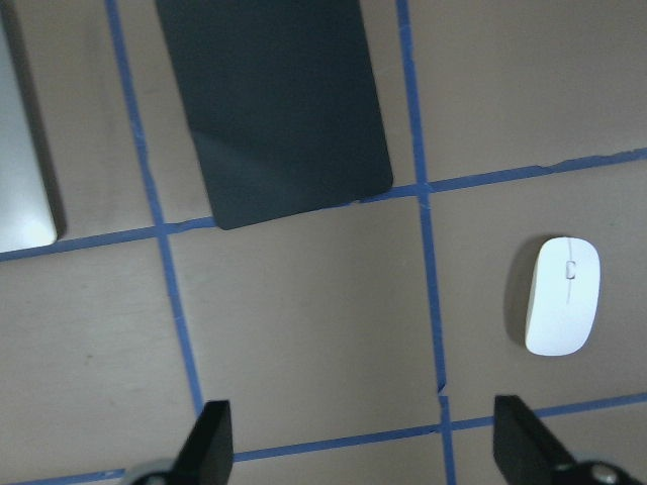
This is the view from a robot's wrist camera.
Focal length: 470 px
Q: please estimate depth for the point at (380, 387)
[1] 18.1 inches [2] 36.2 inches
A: 1
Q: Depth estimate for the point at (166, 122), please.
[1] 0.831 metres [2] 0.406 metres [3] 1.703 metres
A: 2
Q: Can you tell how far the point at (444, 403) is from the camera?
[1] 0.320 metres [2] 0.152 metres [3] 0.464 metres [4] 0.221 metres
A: 3
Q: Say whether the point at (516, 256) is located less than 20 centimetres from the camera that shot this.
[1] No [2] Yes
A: 1
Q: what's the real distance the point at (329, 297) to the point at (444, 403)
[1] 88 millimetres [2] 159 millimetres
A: 2
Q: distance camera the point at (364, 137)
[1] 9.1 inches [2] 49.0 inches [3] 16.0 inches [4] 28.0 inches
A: 3
